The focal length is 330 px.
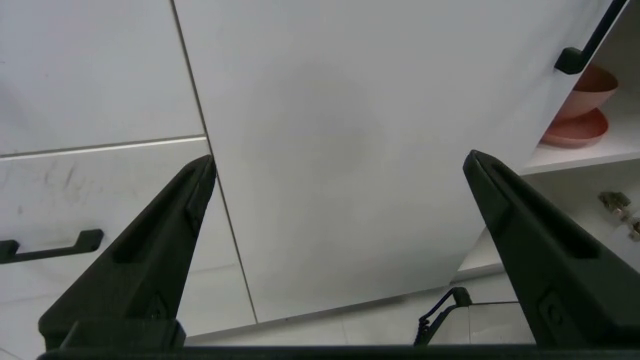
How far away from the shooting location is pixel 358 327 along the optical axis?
0.69 metres

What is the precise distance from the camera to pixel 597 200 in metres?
0.70

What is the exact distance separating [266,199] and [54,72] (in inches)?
7.78

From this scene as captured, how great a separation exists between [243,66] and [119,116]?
102 millimetres

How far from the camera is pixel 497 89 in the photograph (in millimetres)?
312

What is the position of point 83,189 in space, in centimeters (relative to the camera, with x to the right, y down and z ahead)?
(-20.9, 0.3, 28.4)

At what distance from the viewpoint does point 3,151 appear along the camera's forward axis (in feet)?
0.81

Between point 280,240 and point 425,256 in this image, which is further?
point 425,256

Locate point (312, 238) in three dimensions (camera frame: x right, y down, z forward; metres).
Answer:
(-0.012, 0.066, 0.414)

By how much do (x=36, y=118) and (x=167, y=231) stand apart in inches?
8.95

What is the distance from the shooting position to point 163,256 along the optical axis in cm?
8.4

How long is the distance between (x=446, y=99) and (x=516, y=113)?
97mm

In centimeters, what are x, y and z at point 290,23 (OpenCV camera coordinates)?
(-2.1, -11.1, 22.2)

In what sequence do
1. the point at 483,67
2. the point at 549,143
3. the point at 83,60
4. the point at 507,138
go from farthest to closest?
the point at 549,143
the point at 507,138
the point at 483,67
the point at 83,60

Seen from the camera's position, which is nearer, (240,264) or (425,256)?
(240,264)

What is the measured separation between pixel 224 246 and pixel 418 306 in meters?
0.52

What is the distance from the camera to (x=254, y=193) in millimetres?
332

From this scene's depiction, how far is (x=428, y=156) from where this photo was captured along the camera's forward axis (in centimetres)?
35.7

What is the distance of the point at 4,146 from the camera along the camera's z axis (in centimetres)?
24.4

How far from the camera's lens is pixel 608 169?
0.68 m

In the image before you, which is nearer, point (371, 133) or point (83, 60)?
point (83, 60)

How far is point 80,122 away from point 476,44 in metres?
0.32

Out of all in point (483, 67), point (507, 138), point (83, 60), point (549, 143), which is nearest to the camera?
point (83, 60)
